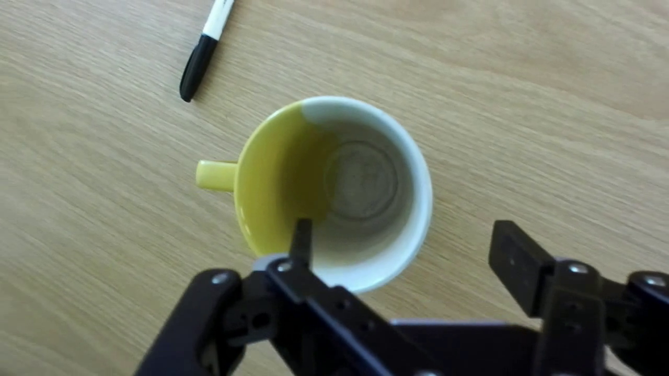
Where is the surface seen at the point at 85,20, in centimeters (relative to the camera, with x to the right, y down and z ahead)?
(-21.1, -14.4, 32.4)

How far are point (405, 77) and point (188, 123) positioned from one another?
178mm

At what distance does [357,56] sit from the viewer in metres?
0.279

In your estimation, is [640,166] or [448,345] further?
[640,166]

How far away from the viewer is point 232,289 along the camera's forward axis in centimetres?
10.6

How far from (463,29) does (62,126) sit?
346mm

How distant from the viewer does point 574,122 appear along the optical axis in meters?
0.254

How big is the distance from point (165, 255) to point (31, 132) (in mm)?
171

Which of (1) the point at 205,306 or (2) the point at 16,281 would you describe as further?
(2) the point at 16,281

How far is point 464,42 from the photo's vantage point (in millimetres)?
262

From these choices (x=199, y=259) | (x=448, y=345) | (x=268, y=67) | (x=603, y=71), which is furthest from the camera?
(x=199, y=259)

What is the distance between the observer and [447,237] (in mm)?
281

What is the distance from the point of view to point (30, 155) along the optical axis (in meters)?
0.355

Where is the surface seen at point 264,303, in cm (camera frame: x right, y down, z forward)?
(-2.1, 3.3, 11.3)

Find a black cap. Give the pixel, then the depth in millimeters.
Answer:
[205, 49], 293 millimeters

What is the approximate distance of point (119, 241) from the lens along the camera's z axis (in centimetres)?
34.5

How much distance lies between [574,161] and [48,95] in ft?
1.407

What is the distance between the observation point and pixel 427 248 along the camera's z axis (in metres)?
0.285
